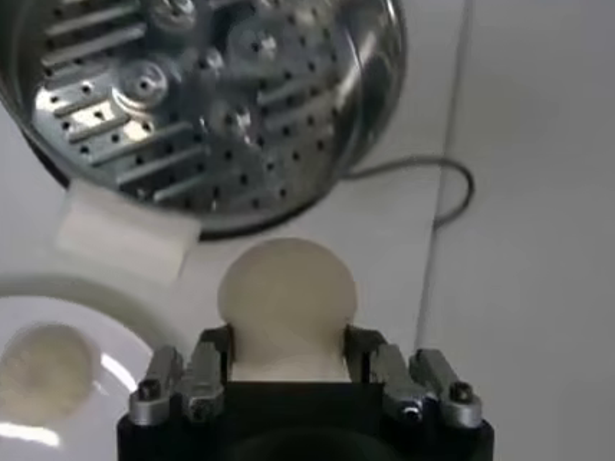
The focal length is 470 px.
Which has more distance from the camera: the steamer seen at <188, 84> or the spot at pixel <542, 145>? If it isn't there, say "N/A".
the spot at pixel <542, 145>
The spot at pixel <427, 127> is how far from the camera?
61.5 centimetres
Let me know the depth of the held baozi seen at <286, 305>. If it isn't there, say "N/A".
23.1 centimetres
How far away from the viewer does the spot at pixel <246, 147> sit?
38.2 centimetres
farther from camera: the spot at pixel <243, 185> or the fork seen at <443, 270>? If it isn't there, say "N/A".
N/A
